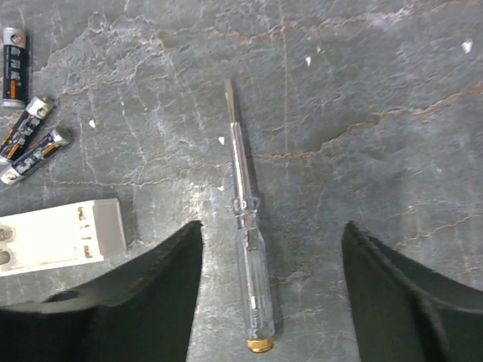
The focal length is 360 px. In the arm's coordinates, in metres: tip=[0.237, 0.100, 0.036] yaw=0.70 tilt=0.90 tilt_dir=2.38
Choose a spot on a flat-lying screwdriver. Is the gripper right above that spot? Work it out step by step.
Flat-lying screwdriver: at (246, 211)
Where the gripper would land: (282, 221)
Gap right in the image ≈ -0.018 m
Gap up in the image ≈ 0.005 m
Image right, in the arm's axes = (cos(yaw), sin(yaw)) = (cos(0.70), sin(0.70)) = (0.765, 0.644)
Image up, in the arm's axes = (-sin(yaw), cos(yaw)) = (-0.644, 0.765)
Move = gap right × image right + gap up × image up = -0.018 × (0.765, 0.644) + 0.005 × (-0.644, 0.765) = (-0.017, -0.008) m
Goal = tip + move = (0.237, 0.100) + (-0.017, -0.008) = (0.220, 0.092) m
Distance to move = √((-0.017)² + (-0.008)²) = 0.019 m
Lined up (within 0.02 m)? 0.019 < 0.02, so yes
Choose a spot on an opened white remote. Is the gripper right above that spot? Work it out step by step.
Opened white remote: at (23, 240)
Where the gripper would land: (282, 221)
Gap right in the image ≈ -0.130 m
Gap up in the image ≈ -0.010 m
Image right, in the arm's axes = (cos(yaw), sin(yaw)) = (cos(0.70), sin(0.70)) = (0.765, 0.644)
Image up, in the arm's axes = (-sin(yaw), cos(yaw)) = (-0.644, 0.765)
Move = gap right × image right + gap up × image up = -0.130 × (0.765, 0.644) + (-0.010) × (-0.644, 0.765) = (-0.093, -0.091) m
Goal = tip + move = (0.237, 0.100) + (-0.093, -0.091) = (0.144, 0.009) m
Distance to move = √((-0.093)² + (-0.091)²) = 0.130 m
Lined up (within 0.02 m)? 0.130 ≥ 0.02, so no
